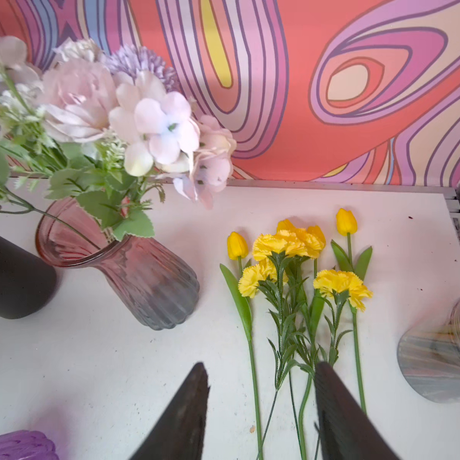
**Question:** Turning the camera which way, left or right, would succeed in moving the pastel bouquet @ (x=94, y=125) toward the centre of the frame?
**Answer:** Left

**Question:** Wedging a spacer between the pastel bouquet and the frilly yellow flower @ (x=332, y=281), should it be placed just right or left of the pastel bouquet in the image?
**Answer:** Right

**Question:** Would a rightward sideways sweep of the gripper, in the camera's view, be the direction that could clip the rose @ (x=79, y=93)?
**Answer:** No

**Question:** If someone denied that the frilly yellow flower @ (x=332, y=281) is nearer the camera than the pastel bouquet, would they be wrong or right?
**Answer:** Right

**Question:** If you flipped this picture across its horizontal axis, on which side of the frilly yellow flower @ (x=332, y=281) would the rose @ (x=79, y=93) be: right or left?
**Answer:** Left

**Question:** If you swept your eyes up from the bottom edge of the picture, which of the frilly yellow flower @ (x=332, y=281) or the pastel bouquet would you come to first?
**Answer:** The frilly yellow flower

